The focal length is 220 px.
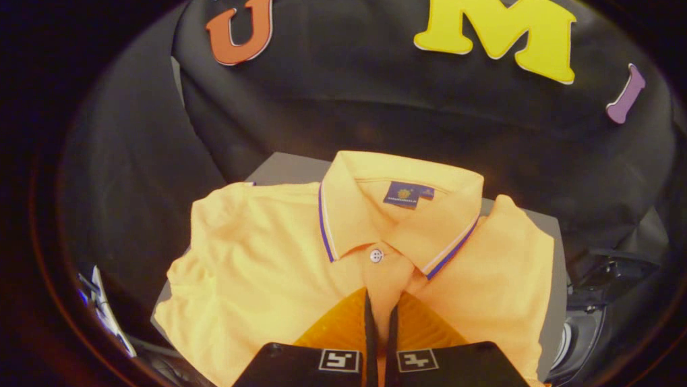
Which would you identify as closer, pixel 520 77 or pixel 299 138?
pixel 520 77

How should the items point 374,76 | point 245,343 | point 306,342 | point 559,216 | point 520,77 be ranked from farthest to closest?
point 559,216
point 374,76
point 520,77
point 245,343
point 306,342

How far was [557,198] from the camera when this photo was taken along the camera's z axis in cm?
50.1

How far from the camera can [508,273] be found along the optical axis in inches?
5.34

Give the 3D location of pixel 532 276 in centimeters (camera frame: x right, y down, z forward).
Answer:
(16.6, 8.3, 12.9)

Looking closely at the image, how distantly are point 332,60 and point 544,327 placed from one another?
65.5 cm

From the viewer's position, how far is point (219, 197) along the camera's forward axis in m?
0.241

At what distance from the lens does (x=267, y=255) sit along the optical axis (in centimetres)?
18.0

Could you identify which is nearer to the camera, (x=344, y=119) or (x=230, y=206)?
(x=230, y=206)

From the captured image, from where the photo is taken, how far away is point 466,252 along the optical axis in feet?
0.521

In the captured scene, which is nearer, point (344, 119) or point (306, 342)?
point (306, 342)

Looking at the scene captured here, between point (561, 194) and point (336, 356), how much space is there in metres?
0.861

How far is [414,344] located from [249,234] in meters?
0.180

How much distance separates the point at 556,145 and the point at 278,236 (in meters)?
0.690

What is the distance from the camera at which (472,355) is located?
5.0 cm

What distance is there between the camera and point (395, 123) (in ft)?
1.770

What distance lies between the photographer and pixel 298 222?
20.8cm

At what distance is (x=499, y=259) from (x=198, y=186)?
3.200 ft

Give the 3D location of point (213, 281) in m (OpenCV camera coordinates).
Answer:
(-0.124, 0.085, 0.161)

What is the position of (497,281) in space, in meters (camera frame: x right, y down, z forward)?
(0.122, 0.081, 0.132)

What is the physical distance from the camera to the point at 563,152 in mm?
381

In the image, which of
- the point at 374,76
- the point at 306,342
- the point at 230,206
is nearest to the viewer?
the point at 306,342

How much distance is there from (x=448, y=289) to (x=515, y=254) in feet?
0.266
